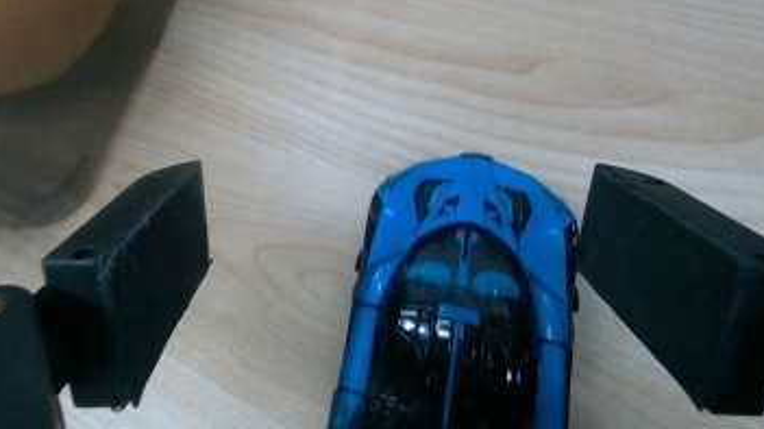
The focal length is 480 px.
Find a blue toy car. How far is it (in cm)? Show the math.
Position in the image: (462, 299)
Edges: (354, 288), (576, 303)
Size in the image = √((576 − 354)² + (303 − 288)²) = 223 px
Physical size ≈ 6.4 cm
Distance from the camera = focal length × physical size / size in the image = 480 × 6.4 / 223 = 13.8 cm
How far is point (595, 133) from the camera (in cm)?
18.6
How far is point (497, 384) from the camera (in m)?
0.124
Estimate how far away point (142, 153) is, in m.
0.219
